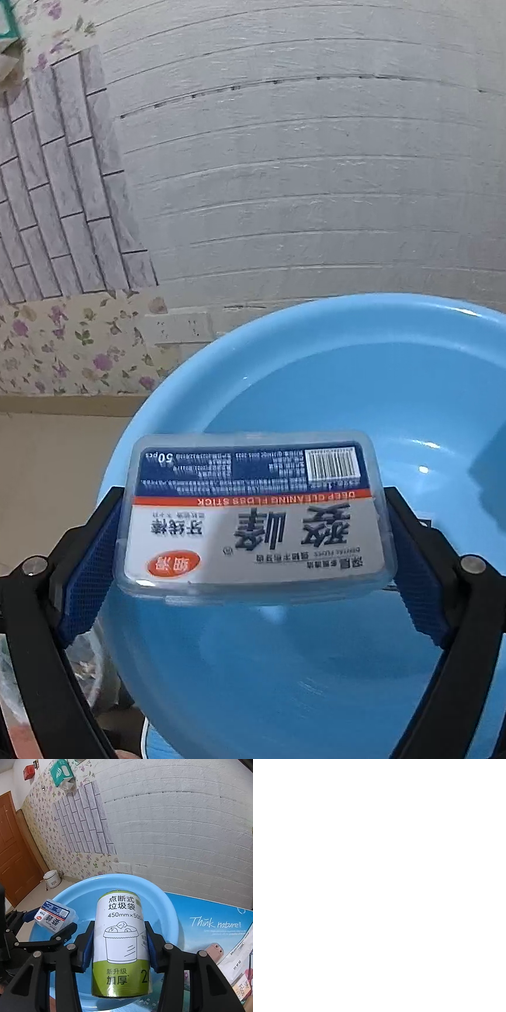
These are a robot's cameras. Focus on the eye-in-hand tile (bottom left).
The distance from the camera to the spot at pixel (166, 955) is 0.065 meters.
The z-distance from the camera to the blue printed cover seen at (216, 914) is 0.229 meters.
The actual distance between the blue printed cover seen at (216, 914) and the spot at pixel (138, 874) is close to 0.712 meters.
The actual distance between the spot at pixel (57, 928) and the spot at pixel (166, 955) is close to 0.156 meters.
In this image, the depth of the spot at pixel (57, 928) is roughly 0.149 meters.
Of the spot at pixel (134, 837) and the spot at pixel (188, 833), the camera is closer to the spot at pixel (188, 833).
